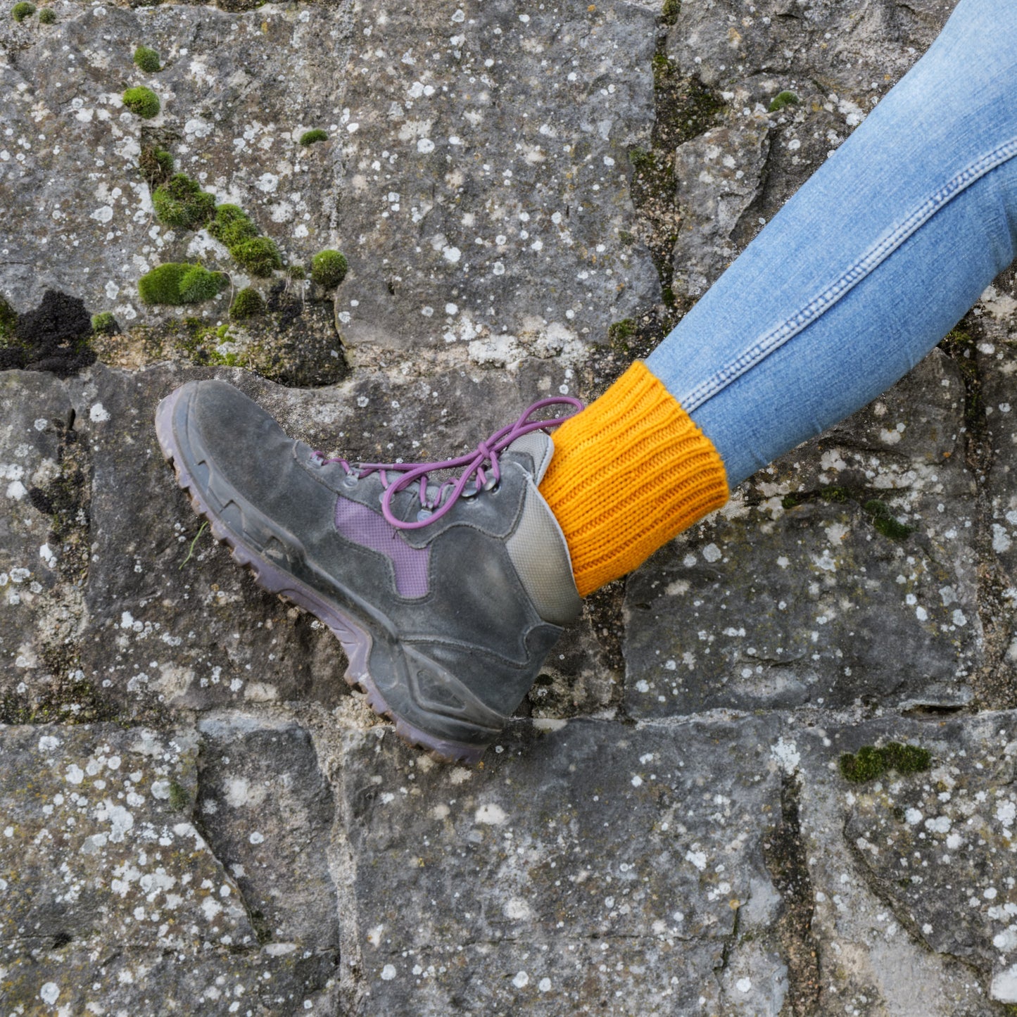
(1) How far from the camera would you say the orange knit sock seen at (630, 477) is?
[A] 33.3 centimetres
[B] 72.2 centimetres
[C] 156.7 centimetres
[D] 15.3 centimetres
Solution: B
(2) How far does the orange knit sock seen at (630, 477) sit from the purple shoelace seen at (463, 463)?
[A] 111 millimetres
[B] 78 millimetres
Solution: A
